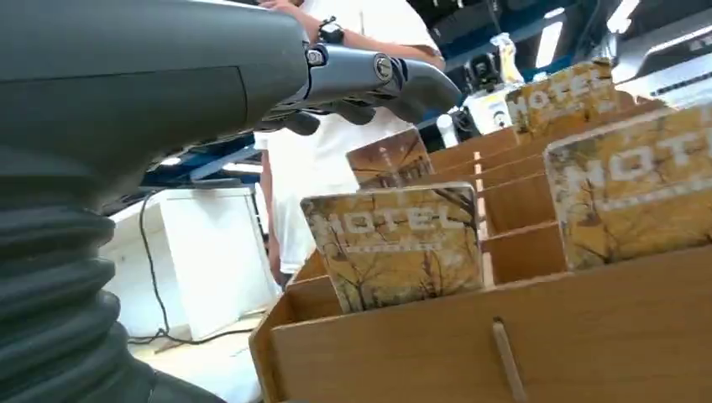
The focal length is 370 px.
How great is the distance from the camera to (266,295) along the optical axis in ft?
2.21
